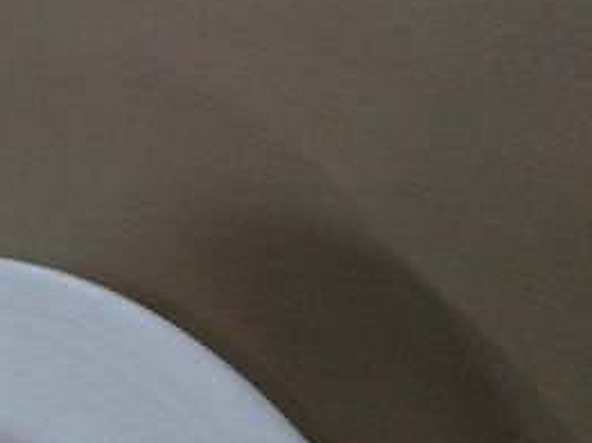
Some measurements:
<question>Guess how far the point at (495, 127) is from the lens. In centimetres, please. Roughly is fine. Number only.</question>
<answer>18</answer>
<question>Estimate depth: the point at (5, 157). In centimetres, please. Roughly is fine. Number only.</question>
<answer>25</answer>
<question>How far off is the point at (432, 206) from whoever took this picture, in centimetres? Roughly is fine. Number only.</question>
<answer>19</answer>
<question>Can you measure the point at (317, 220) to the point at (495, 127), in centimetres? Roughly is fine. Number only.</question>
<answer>4</answer>
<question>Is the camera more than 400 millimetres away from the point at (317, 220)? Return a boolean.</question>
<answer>false</answer>
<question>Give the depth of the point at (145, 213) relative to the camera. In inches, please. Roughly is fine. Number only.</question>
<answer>9</answer>
